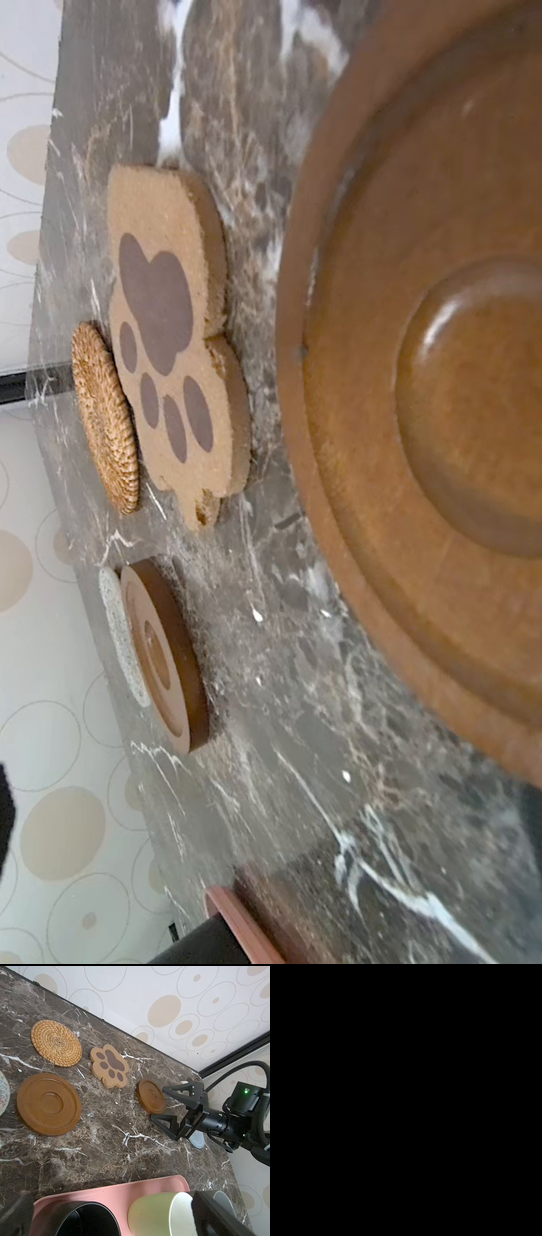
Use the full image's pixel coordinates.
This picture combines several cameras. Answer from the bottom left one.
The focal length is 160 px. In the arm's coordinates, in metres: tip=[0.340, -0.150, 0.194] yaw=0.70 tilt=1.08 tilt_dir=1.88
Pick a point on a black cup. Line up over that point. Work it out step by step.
Black cup: pixel (83, 1228)
Where the gripper would land: (35, 1204)
Error right in the image ~ 0.069 m
Error up in the image ~ -0.030 m
Image right, in the arm's axes = (cos(yaw), sin(yaw)) = (cos(0.70), sin(0.70)) = (0.765, 0.644)
Image up, in the arm's axes = (-sin(yaw), cos(yaw)) = (-0.644, 0.765)
Move = error right * image right + error up * image up = 0.069 * (0.765, 0.644) + (-0.030) * (-0.644, 0.765) = (0.072, 0.021) m
Goal = tip + move = (0.340, -0.150) + (0.072, 0.021) = (0.412, -0.129) m
Length of the move = sqrt(0.072**2 + 0.021**2) = 0.075 m
Lined up already (within 0.02 m)? 0.075 >= 0.02, so no
